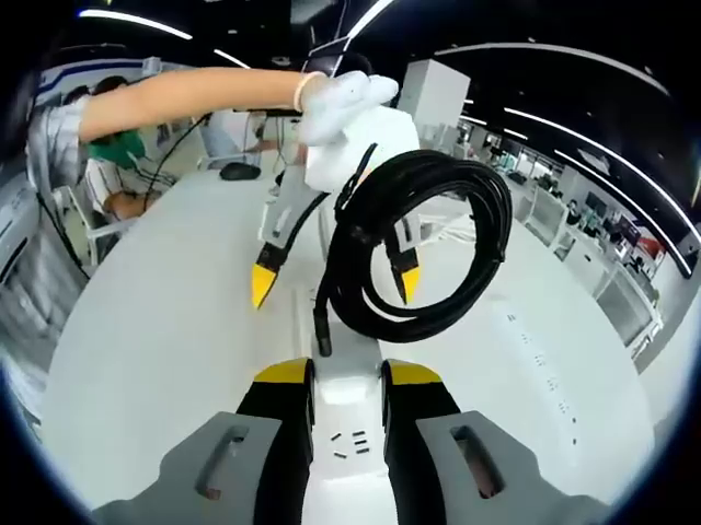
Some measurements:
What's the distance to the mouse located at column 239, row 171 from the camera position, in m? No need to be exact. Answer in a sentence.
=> The range from the camera to the mouse located at column 239, row 171 is 0.46m.
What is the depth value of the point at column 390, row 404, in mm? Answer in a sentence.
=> In camera coordinates, the point at column 390, row 404 has a depth of 73mm.
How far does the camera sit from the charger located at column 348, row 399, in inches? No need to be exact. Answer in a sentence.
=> In this image, the depth of the charger located at column 348, row 399 is roughly 4in.
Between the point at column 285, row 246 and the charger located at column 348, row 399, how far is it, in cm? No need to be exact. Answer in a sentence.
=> As the crow flies, the charger located at column 348, row 399 to the point at column 285, row 246 is 13cm.
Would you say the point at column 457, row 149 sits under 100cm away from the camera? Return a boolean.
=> False
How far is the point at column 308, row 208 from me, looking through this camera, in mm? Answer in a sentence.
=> Measured from the camera, the point at column 308, row 208 is 171mm away.
